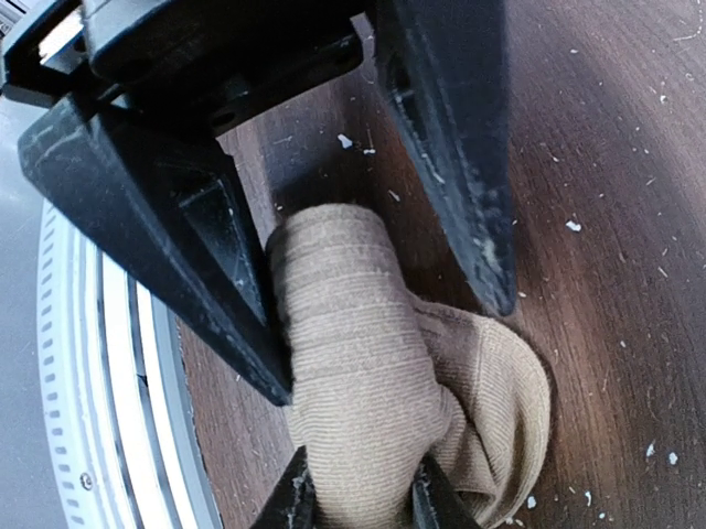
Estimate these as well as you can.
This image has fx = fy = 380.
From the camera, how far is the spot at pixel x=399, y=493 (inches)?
2.6 in
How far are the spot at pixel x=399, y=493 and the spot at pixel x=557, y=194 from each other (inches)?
3.8 in
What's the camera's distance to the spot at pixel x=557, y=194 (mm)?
108 mm
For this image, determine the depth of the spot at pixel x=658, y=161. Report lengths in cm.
9.7 cm
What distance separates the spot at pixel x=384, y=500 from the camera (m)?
0.065 m
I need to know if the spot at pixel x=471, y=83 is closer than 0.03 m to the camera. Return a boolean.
false
